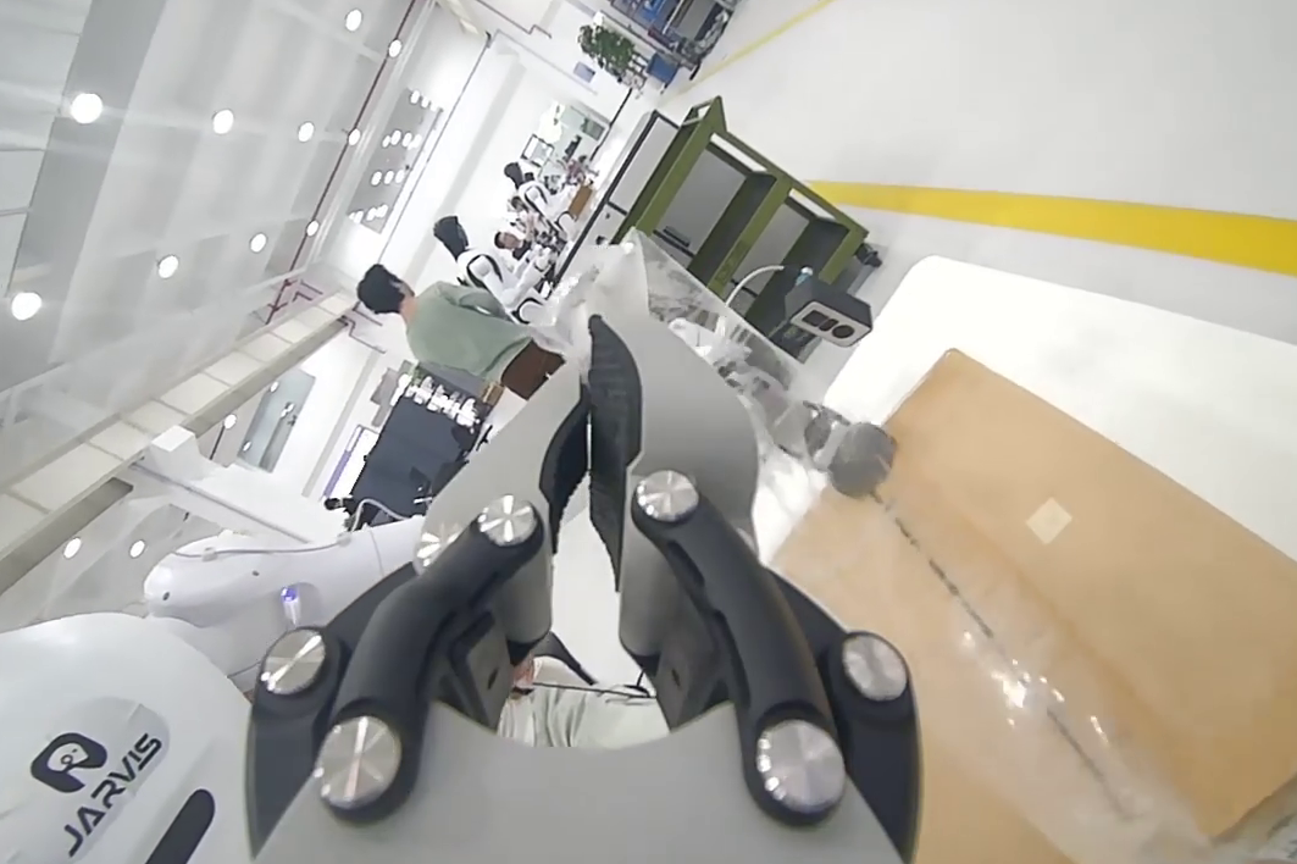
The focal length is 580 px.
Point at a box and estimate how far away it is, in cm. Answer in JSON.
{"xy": [1156, 714], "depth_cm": 22.4}
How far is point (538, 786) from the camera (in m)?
0.057
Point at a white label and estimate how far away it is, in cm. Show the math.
Location: (98, 754)
Edge pixels: (8, 861), (129, 702)
Size in pixels = √((129 − 8)² + (861 − 702)²) = 200 px
Real size ≈ 9.7 cm
Depth = focal length × real size / size in pixels = 580 × 9.7 / 200 = 28.1 cm
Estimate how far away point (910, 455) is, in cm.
41.3
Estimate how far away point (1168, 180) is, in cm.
111.0
